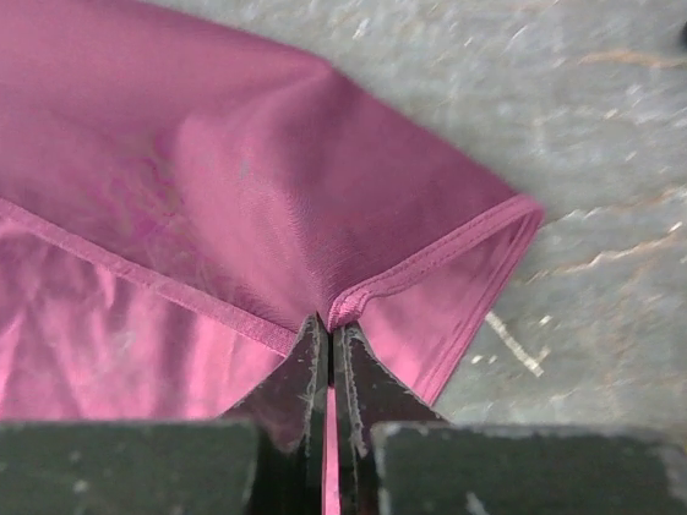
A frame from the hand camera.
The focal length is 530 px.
- Is it the spot at (99, 151) or the spot at (434, 290) that's farther from the camera?
A) the spot at (99, 151)
B) the spot at (434, 290)
- A
- Give the depth of the spot at (81, 122) relative to the camera.
A) 422 millimeters
B) 297 millimeters
- B
- From the camera, how far is the spot at (639, 99)?
A) 165 millimeters
B) 245 millimeters
C) 74 millimeters
D) 110 millimeters
- B
- What's farther from the viewpoint: the spot at (379, 316) or the spot at (468, 70)?
A) the spot at (379, 316)
B) the spot at (468, 70)
- B
- Depth to the spot at (360, 98), please.
A) 262 millimeters
B) 460 millimeters
C) 85 millimeters
D) 150 millimeters
- A
